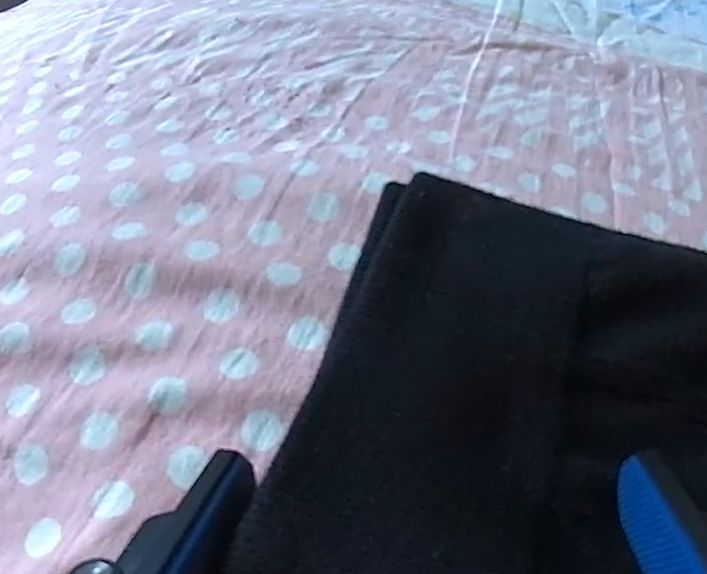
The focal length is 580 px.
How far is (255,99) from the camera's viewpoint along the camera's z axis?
0.223 meters

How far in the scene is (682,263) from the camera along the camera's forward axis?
135mm

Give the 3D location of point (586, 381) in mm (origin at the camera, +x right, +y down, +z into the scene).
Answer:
(53, 21, 122)

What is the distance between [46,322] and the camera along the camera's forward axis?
0.473 ft

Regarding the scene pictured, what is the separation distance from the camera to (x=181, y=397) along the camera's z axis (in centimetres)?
13.5

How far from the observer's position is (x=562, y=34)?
305mm

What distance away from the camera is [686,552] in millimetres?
71

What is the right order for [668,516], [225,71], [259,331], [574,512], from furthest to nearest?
[225,71] > [259,331] > [574,512] > [668,516]

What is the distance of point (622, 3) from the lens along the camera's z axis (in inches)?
14.58

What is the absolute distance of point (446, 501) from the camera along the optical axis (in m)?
0.098

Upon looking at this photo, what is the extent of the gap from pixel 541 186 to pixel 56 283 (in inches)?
6.47

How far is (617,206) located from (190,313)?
150mm

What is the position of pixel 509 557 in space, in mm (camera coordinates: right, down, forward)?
(27, 48, 92)

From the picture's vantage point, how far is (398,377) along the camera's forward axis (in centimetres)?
11.5

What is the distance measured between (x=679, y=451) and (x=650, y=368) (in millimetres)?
21

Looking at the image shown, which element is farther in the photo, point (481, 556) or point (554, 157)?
point (554, 157)

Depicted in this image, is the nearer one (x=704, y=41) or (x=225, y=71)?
(x=225, y=71)

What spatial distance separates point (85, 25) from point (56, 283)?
210 millimetres

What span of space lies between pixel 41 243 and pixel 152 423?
75 millimetres

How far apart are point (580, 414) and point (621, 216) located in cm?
10.1

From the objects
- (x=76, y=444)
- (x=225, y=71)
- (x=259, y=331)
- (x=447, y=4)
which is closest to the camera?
(x=76, y=444)

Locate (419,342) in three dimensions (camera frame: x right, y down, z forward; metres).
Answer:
(0.014, 0.012, 0.122)

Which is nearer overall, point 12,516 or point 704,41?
point 12,516
